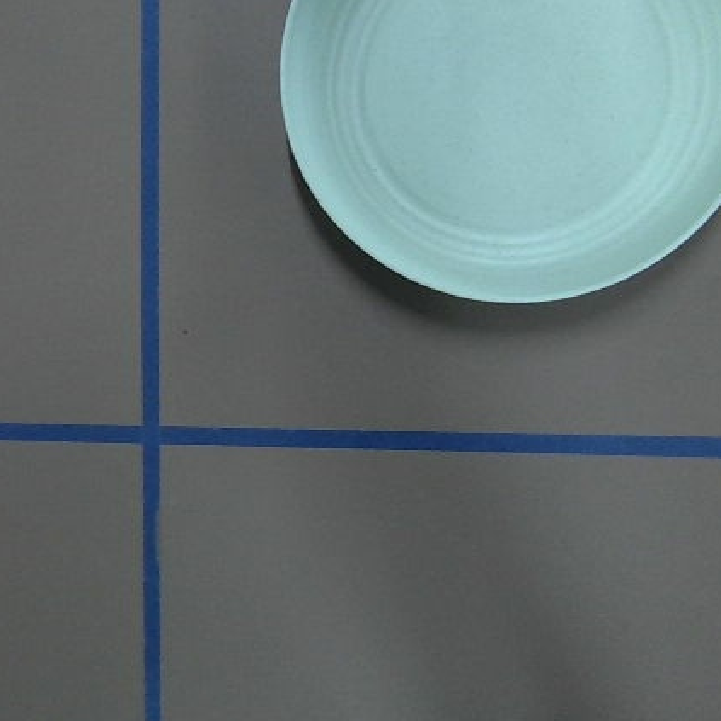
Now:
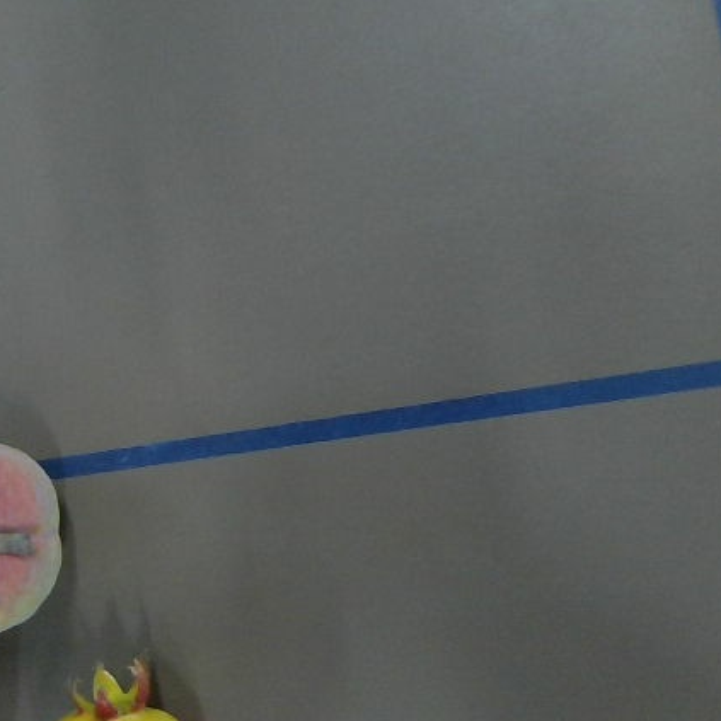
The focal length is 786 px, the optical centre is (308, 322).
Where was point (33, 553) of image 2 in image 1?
out of view
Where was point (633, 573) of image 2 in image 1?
[22, 558]
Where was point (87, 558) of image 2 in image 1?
out of view
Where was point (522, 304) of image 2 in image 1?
out of view
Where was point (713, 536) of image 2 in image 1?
[74, 541]
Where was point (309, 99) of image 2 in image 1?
out of view
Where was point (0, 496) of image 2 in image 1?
out of view
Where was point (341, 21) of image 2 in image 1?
out of view
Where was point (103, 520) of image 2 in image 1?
out of view
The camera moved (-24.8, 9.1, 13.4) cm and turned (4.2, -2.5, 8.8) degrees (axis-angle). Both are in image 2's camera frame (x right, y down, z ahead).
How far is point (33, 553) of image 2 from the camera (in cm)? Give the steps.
Match in image 1: out of view, so can't triangulate
Depth by eye ≈ 31.4 cm
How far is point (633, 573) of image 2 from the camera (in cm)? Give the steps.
Match in image 1: (22, 558)
Lens distortion: small
Corrected for the turn = (22, 558) rotated by (-4.2, 2.5, -8.8) degrees = (97, 658)
Shift in x = 97 − 633 = -536 px
Pixels from centre = 97 − 308 = -211 px
Depth = (focal length × move right − pixels from centre × move ahead) / shift = (786 × (-24.8) − (-211) × 13.4) / (-536) = (-19492.8 − (-2827.4)) / (-536) = -16665.4 / (-536) = 31.1 cm
